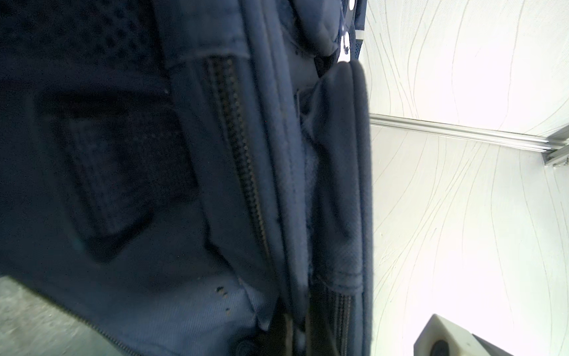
Need to know if the point at <474, 189> is further from the camera than the point at <357, 337>. Yes.
I'd like to know the distance between the point at <357, 337> and the point at <458, 76>. In inches, please. 28.0in
Along the camera's viewing axis, how much farther is the point at <458, 76> than the point at <347, 298>? In inches, please. That's about 18.7in.
